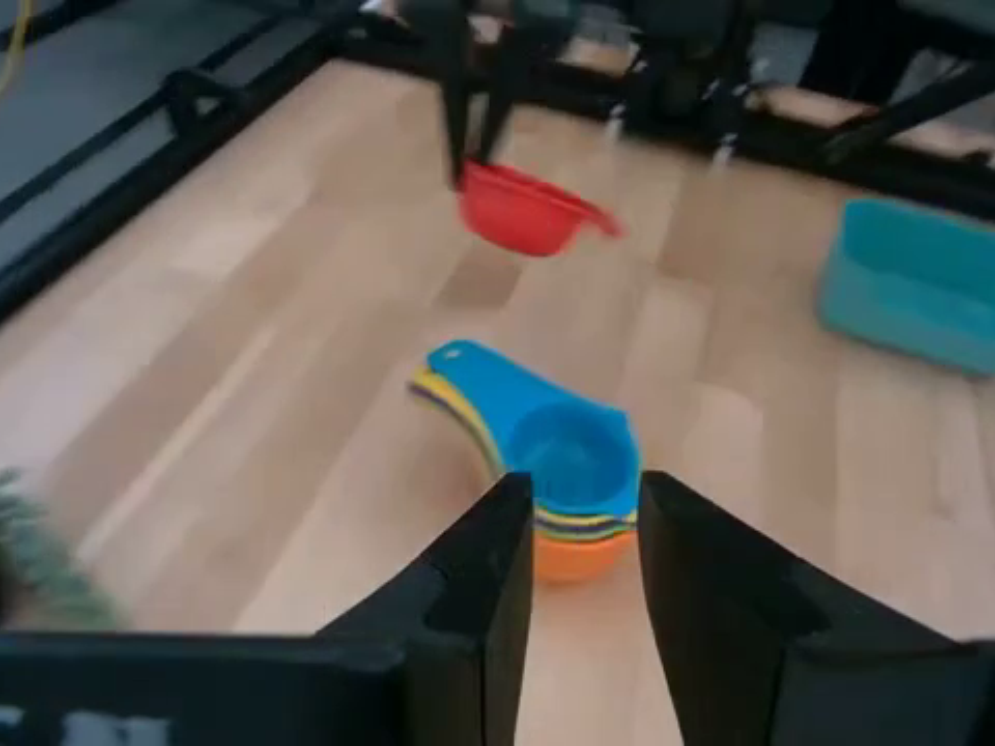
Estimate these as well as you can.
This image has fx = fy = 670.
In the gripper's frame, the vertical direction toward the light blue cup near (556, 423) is down.
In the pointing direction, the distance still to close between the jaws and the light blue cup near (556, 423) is 21.9 centimetres.
